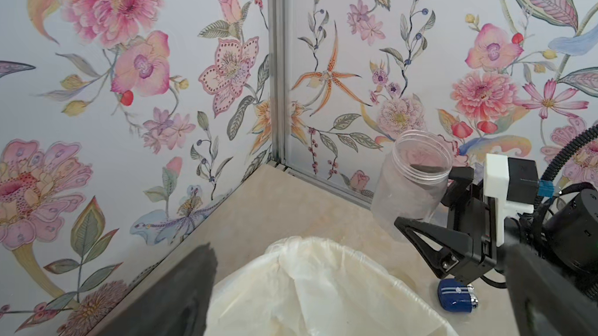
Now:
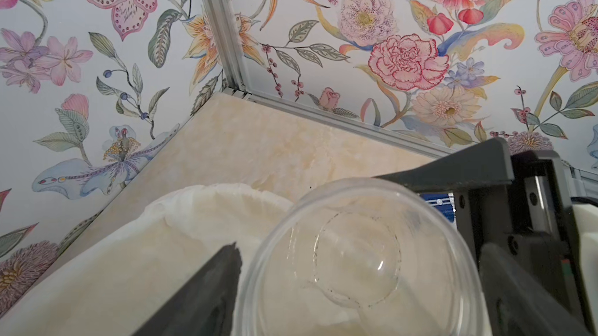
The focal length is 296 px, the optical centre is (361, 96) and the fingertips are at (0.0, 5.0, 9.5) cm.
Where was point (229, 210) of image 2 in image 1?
[319, 257]
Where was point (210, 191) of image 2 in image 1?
[308, 241]
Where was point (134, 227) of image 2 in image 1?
[261, 260]
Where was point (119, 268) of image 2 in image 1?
[249, 291]
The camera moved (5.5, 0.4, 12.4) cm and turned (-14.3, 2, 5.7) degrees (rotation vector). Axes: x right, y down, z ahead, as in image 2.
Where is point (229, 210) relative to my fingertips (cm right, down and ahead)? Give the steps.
Same point in image 1: (319, 257)
Lens distortion: small
Corrected for the turn = (319, 257) rotated by (14.3, -2, -5.7) degrees = (324, 175)
Shift in x = 324 - 229 = 95 px
Pixels from centre = 324 - 361 = -37 px
Depth = (focal length × move right - pixels from centre × move ahead) / shift = (296 × 5.5 - (-37) × 12.4) / 95 = (1628 - (-458.8)) / 95 = 2086.8 / 95 = 22.0 cm
Right of the camera ≈ -9.8 cm
Down from the camera ≈ 8.0 cm
From the fingertips = (right, down, depth) - fingertips = (-9.8, 8.0, 22.0) - (0.0, 5.0, 9.5) = (-9.8, 3.0, 12.5) cm
Between the fingers? no
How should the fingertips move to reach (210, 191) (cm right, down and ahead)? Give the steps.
Same point in image 1: (308, 241)
Lens distortion: small
Corrected for the turn = (308, 241) rotated by (14.3, -2, -5.7) degrees = (312, 163)
Shift in x = 312 - 210 = 102 px
Pixels from centre = 312 - 361 = -49 px
Depth = (focal length × move right - pixels from centre × move ahead) / shift = (296 × 5.5 - (-49) × 12.4) / 102 = (1628 - (-607.6)) / 102 = 2235.6 / 102 = 21.9 cm
Right of the camera ≈ -11.2 cm
Down from the camera ≈ 6.6 cm
From the fingertips = (right, down, depth) - fingertips = (-11.2, 6.6, 21.9) - (0.0, 5.0, 9.5) = (-11.2, 1.6, 12.4) cm
Between the fingers? no
